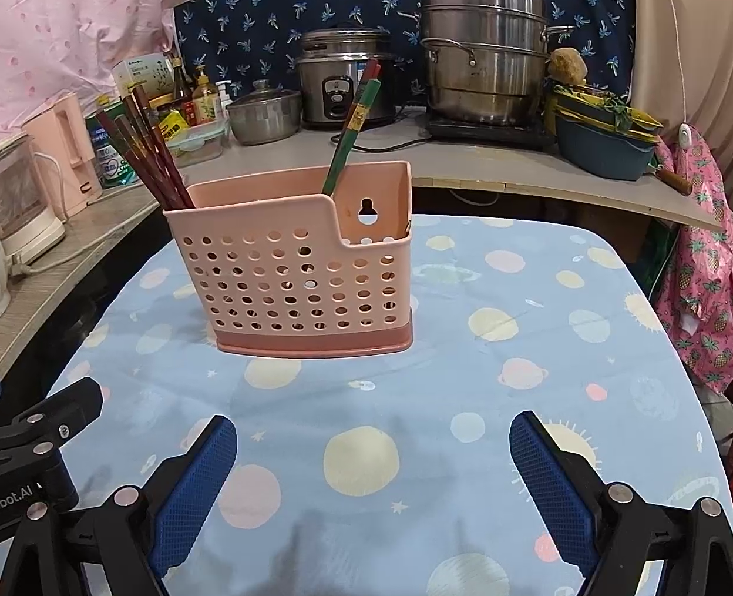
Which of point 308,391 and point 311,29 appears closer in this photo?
point 308,391

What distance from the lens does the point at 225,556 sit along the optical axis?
0.583ft

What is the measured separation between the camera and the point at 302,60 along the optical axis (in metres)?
0.729

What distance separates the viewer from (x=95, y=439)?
245mm

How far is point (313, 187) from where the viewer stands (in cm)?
28.3

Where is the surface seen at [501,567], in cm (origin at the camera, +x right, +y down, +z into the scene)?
(8.0, 15.9, 16.2)

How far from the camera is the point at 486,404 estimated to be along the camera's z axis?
257 mm

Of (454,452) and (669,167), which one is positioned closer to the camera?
(454,452)

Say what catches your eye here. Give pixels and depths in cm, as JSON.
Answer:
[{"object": "spotted tablecloth", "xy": [431, 373], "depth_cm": 28.6}]

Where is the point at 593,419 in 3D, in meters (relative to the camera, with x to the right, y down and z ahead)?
(0.176, 0.092, 0.231)

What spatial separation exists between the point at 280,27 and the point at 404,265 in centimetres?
106.2

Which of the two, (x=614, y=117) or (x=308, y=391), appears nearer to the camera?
(x=308, y=391)

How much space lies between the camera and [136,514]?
0.059 m

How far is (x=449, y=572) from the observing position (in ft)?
0.541

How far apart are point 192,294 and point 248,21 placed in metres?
1.004

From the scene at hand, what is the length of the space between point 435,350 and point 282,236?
0.517 feet

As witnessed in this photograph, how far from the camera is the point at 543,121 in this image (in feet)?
2.391

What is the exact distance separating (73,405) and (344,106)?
817 millimetres
